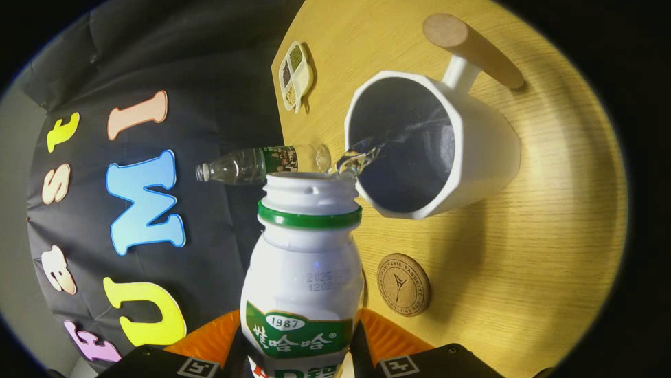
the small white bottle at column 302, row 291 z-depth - 0.076 m
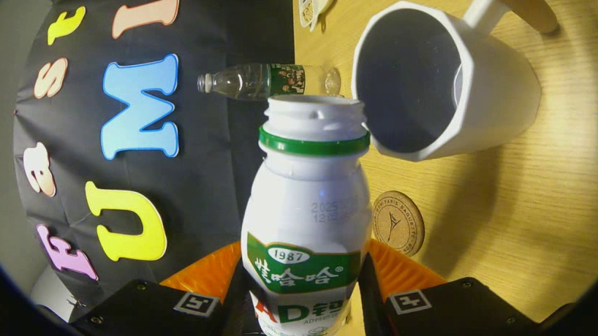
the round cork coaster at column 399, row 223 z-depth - 0.251 m
